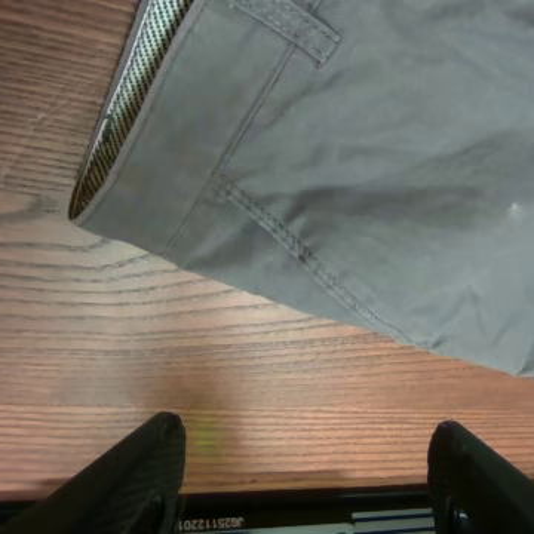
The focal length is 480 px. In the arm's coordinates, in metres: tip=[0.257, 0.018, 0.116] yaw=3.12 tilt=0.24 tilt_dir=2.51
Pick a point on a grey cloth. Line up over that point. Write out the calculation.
Grey cloth: pixel (475, 172)
Spot straight below the gripper: (248, 178)
Offset right in the picture ≈ 0.104 m
Offset up in the picture ≈ -0.005 m
Picture right, in the arm's axes = (cos(yaw), sin(yaw)) = (cos(3.12), sin(3.12)) = (-1.000, 0.022)
Picture up, in the arm's axes = (-sin(yaw), cos(yaw)) = (-0.022, -1.000)
Move = offset right × picture right + offset up × picture up = 0.104 × (-1.000, 0.022) + (-0.005) × (-0.022, -1.000) = (-0.104, 0.007) m
Goal = tip + move = (0.257, 0.018) + (-0.104, 0.007) = (0.153, 0.025) m
Length of the move = √((-0.104)² + 0.007²) = 0.104 m
Lined up to begin with (within 0.02 m)? 0.104 ≥ 0.02, so no
